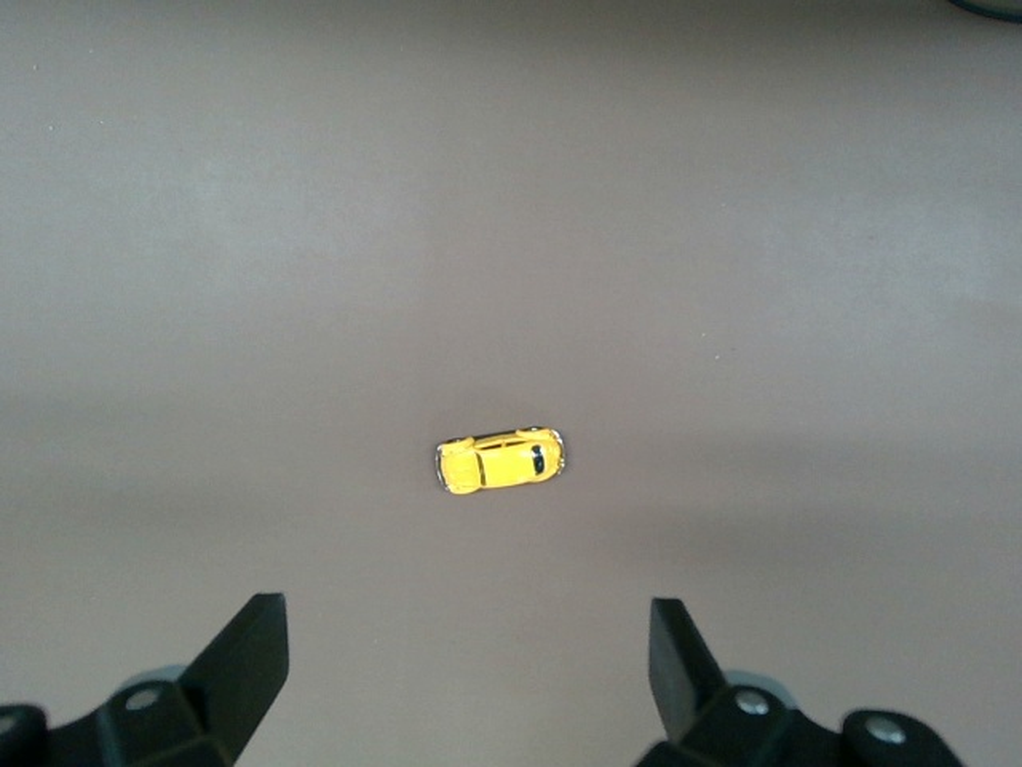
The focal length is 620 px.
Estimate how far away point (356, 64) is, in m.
0.51
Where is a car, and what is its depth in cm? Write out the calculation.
Pixel: (500, 460)
Edges: (438, 470), (564, 450)
Size in the image = sqrt((564 - 438)^2 + (470 - 450)^2) = 128 px
Physical size ≈ 11.0 cm
Depth = focal length * physical size / size in the image = 620 * 11.0 / 128 = 53.3 cm
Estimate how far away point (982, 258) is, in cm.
51.8
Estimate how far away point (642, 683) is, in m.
0.57
